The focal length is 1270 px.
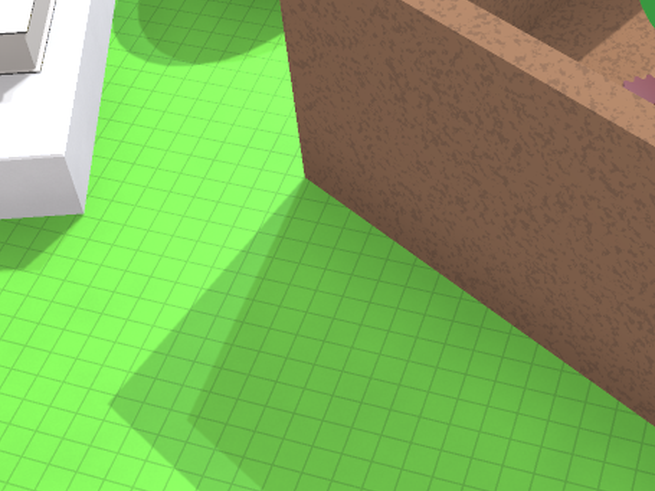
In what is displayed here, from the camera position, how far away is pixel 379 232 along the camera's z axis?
0.479 m

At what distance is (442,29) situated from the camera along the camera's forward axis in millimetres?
372

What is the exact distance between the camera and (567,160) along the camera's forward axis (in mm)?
364

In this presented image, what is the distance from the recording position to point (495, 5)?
0.509 metres

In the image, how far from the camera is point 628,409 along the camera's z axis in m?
0.420

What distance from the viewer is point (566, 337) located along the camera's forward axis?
1.390 feet

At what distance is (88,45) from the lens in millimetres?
521

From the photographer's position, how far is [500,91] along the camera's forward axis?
0.369 metres
